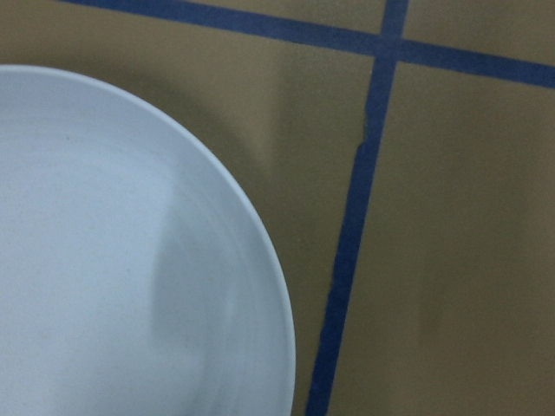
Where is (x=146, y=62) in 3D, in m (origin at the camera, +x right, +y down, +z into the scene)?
(-0.061, -0.067, 0.185)

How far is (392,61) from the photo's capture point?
0.594 feet

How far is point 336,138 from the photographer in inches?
7.18

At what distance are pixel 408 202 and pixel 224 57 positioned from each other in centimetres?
10.7

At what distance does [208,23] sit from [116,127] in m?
0.064

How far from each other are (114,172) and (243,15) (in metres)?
0.092

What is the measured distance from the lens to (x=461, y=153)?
0.181m

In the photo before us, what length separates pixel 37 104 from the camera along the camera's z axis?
0.167 meters

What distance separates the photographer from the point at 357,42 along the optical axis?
182 mm

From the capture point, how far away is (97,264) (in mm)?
183

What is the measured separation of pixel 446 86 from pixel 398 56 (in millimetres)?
25

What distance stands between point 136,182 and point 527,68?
0.597 ft

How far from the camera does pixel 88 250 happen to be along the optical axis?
0.601 ft

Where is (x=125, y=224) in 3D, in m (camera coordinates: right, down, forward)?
(-0.069, 0.008, 0.182)

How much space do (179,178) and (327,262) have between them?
76mm

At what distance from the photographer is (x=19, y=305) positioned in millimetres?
184

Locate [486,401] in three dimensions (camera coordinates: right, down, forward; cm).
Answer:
(9.4, 8.9, 18.1)

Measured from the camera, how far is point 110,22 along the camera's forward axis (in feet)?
0.608
